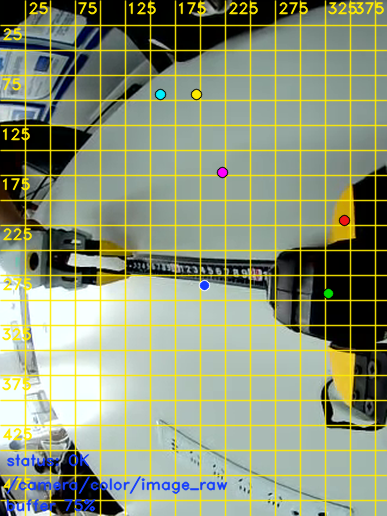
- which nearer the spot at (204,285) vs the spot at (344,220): spot at (344,220)
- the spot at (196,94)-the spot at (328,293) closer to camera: spot at (328,293)
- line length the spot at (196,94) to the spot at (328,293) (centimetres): 31.2
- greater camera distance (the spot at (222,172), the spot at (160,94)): spot at (160,94)
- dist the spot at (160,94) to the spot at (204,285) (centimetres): 32.2
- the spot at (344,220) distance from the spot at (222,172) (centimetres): 18.0
